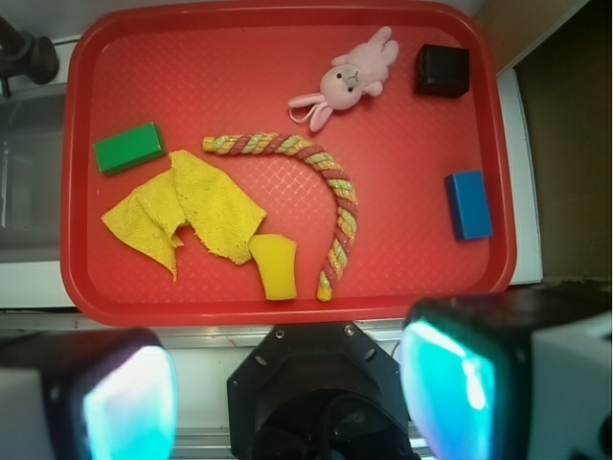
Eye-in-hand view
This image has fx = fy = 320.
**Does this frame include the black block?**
yes

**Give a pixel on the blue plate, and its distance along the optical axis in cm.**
I can't spot any blue plate.

